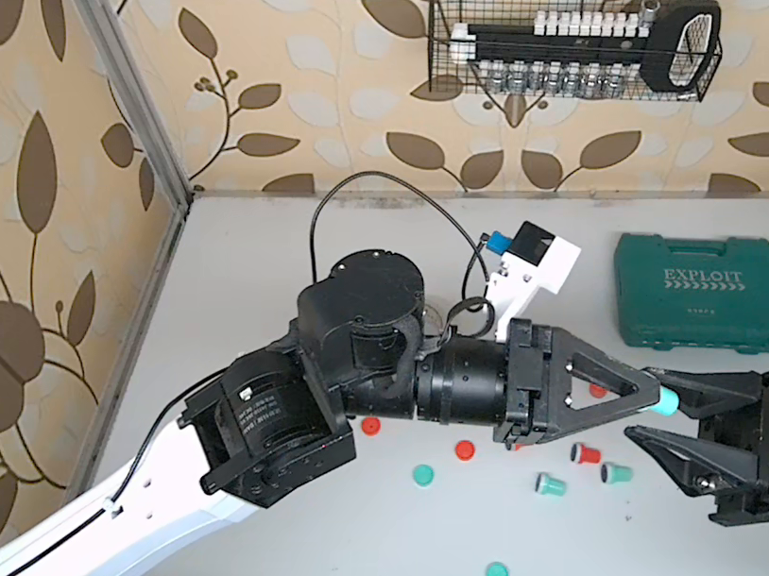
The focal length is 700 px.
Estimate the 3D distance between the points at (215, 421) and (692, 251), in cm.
86.1
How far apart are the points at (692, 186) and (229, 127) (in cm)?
80.9
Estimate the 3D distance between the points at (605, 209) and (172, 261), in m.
0.745
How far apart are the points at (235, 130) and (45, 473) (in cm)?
58.4
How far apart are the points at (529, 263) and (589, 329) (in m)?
0.582
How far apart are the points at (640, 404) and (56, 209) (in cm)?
81.9
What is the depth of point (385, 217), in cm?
121.7
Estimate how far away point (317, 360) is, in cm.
39.9
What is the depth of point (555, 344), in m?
0.438
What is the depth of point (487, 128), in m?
1.149
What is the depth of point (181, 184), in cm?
123.6
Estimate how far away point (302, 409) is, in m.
0.416
